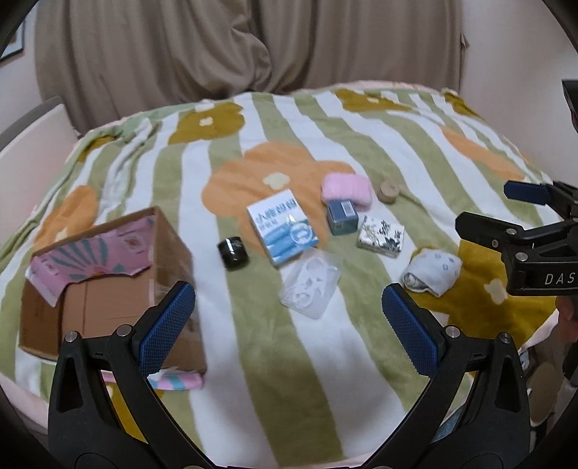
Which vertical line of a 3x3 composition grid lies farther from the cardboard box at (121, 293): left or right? right
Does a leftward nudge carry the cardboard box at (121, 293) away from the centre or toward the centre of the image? away from the centre
